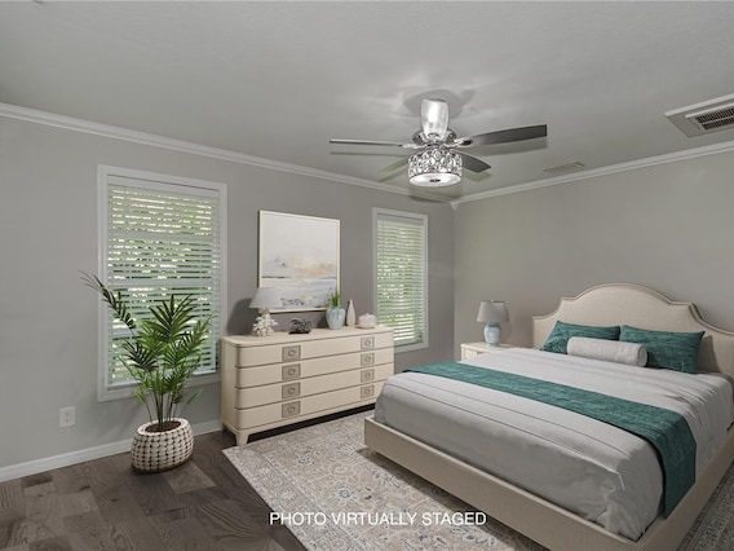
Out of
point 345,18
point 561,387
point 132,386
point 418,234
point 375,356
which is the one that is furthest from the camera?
point 418,234

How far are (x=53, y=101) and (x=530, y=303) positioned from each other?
196 inches

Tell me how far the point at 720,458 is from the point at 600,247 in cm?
229

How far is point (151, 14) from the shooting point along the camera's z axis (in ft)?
6.15

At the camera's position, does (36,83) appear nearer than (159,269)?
Yes

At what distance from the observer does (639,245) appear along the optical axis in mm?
3980

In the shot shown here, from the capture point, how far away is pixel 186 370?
11.2ft

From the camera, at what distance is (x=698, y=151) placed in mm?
3545

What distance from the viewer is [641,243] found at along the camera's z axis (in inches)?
156

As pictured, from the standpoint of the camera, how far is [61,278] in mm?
3092

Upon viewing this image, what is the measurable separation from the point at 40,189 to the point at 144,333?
1.30 m

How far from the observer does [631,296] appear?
12.8 ft

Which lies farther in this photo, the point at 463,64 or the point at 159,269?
the point at 159,269

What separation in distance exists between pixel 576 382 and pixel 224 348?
297 cm

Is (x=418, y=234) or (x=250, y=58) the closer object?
(x=250, y=58)

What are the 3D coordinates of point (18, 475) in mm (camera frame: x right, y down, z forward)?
(-2506, 1438, 2915)

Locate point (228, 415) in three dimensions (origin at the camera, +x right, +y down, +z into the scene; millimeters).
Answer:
(-1245, 1261, 3588)

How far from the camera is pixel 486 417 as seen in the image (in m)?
2.33

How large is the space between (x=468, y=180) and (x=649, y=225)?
1938 mm

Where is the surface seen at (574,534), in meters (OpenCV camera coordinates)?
(0.98, 1.22, 1.83)

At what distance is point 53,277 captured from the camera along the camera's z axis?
3.06m

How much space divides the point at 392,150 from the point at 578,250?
8.16 ft

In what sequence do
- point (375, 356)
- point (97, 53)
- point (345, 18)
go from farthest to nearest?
point (375, 356)
point (97, 53)
point (345, 18)
